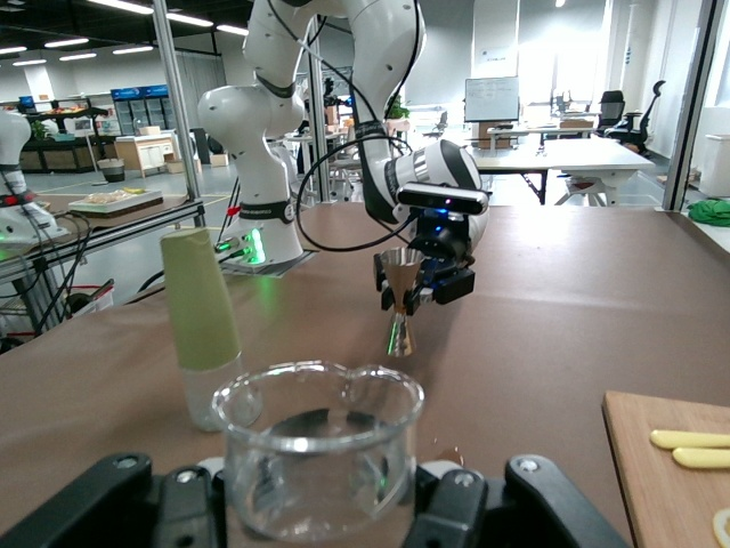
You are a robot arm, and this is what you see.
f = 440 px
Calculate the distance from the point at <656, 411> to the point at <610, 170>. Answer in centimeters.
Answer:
It comes to 225.3cm.
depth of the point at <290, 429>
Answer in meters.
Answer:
The depth is 0.137m.
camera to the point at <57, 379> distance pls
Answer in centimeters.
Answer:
It's about 63.1cm away.
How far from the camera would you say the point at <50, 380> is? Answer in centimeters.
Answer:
Maybe 63.2cm.
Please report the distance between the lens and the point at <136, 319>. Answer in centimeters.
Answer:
About 79.9cm.
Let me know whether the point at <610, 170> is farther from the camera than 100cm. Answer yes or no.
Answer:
yes
